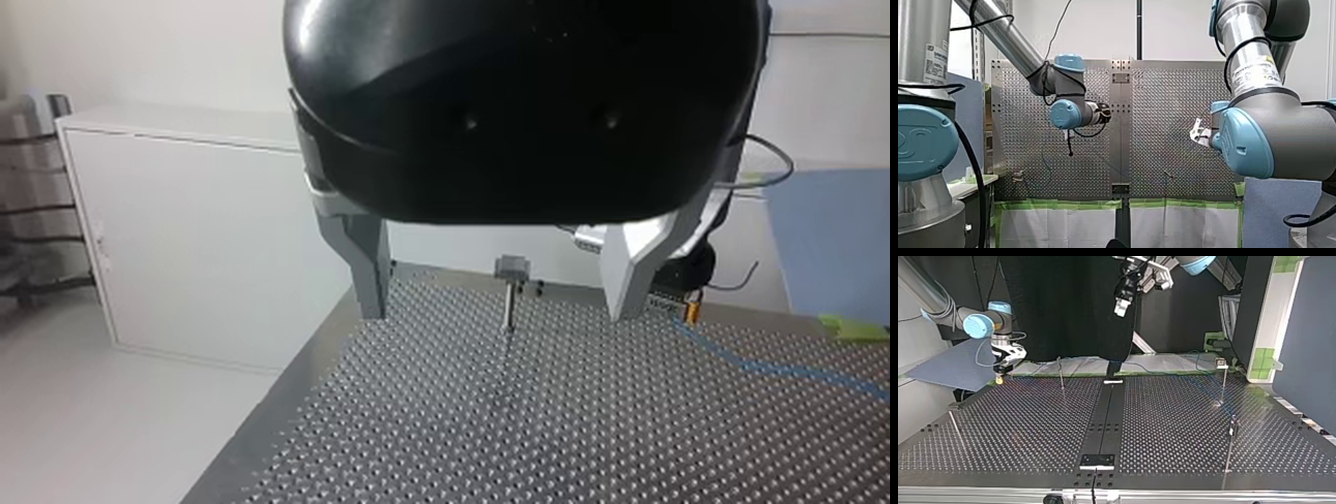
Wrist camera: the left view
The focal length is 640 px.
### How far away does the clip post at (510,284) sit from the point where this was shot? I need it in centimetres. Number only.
84.1

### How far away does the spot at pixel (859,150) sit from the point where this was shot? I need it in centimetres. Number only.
133.6

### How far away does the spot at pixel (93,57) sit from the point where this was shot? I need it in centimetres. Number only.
177.4

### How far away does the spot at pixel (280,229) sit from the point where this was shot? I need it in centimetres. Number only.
163.4

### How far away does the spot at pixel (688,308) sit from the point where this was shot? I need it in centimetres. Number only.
66.7

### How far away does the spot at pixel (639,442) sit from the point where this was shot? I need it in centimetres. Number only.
69.3

